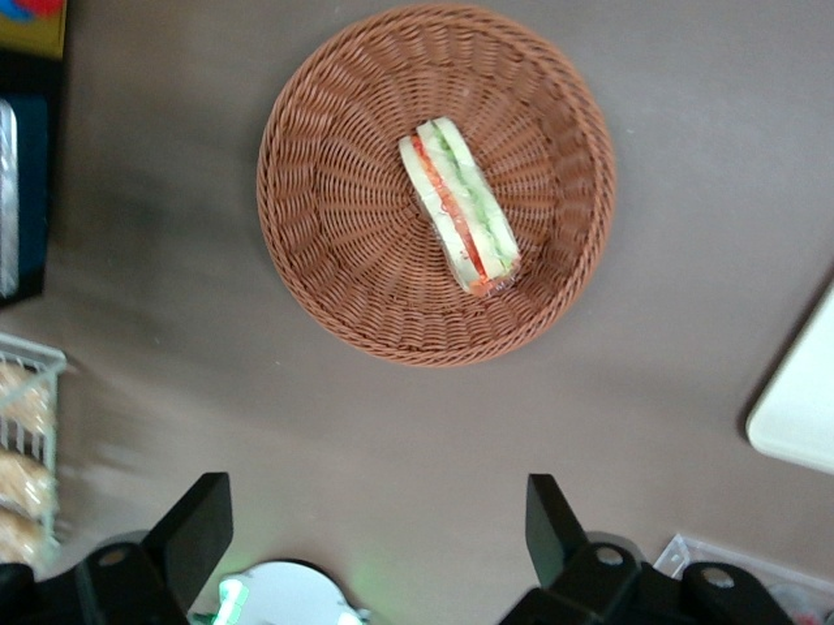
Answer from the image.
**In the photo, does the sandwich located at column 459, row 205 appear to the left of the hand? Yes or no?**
no

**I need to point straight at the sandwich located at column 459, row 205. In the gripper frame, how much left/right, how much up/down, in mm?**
right: 42, up: 100

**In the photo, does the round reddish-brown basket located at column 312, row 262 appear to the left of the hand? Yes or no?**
yes

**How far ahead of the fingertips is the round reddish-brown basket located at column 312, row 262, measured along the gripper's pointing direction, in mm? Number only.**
319

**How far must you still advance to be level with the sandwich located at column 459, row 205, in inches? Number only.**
9.2

